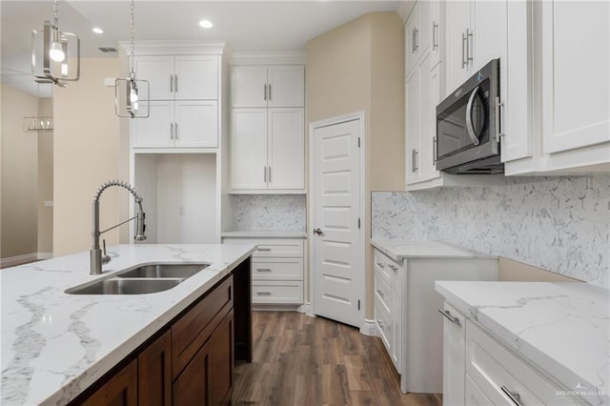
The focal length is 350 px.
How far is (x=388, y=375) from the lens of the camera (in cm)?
252

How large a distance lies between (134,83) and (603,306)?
270 cm

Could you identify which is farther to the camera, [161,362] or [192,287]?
[192,287]

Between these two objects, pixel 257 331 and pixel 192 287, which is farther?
pixel 257 331

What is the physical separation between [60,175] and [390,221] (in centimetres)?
425

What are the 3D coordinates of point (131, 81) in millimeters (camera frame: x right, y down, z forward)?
(-1159, -810, 2336)

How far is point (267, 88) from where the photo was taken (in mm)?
4191

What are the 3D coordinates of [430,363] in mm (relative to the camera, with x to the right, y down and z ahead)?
(804, 1030, 2250)

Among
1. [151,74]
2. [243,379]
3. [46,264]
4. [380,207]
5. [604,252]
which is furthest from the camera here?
[151,74]

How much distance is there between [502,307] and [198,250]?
185 centimetres

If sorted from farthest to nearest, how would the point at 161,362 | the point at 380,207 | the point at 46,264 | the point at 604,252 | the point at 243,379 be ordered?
the point at 380,207 > the point at 243,379 > the point at 46,264 > the point at 604,252 > the point at 161,362

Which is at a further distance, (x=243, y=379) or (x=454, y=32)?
(x=243, y=379)

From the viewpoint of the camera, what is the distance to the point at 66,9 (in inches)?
137

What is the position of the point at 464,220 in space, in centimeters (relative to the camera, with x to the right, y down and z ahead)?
(120, 13, 264)

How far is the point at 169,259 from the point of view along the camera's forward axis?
2.03 meters

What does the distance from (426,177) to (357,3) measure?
1.74 metres

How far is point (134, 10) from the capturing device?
3285 mm

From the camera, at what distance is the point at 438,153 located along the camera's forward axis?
226 centimetres

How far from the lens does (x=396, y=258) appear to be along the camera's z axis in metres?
2.28

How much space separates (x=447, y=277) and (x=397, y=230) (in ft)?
3.66

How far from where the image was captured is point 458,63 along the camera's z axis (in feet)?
6.59

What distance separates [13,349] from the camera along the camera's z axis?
2.53ft

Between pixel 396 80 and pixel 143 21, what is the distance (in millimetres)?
2564
